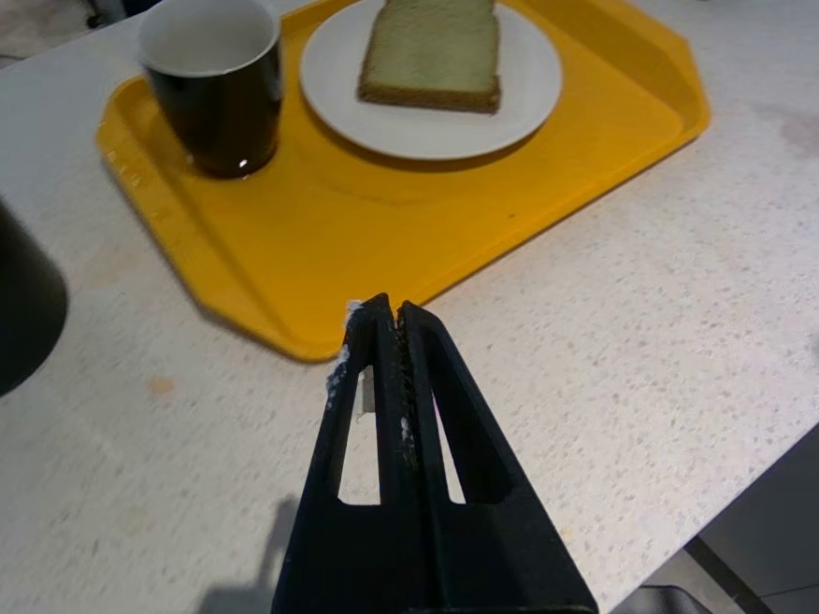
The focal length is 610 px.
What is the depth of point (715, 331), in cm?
38.0
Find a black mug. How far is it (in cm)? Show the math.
Pixel: (207, 38)
Endpoints: (152, 88), (281, 88)
Size in the image = 281 - 152 = 129 px
True size ≈ 8.2 cm
Distance = focal length · true size / size in the image = 610 · 8.2 / 129 = 38.8 cm
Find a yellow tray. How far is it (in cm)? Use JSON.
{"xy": [348, 225], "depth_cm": 42.4}
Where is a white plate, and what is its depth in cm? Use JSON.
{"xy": [401, 132], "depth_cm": 45.4}
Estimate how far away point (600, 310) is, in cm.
38.9
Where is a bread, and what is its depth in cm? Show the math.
Pixel: (431, 62)
Endpoints: (366, 56), (497, 56)
Size in the image = 497 - 366 = 131 px
True size ≈ 10.2 cm
Distance = focal length · true size / size in the image = 610 · 10.2 / 131 = 47.5 cm
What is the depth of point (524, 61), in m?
0.488
